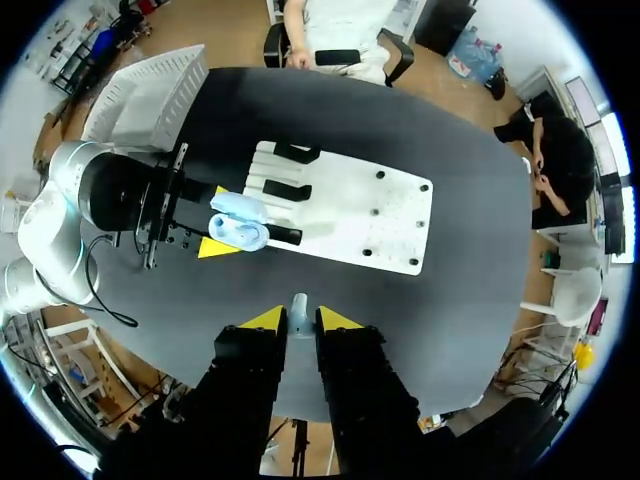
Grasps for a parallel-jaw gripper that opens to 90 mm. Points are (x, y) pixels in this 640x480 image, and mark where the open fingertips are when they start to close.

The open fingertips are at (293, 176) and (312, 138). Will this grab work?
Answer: Yes

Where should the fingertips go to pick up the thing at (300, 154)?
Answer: [[293, 168], [300, 144]]

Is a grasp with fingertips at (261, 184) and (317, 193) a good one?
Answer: Yes

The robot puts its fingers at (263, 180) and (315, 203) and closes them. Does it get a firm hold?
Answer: Yes

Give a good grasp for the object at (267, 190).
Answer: [[260, 186], [316, 200]]

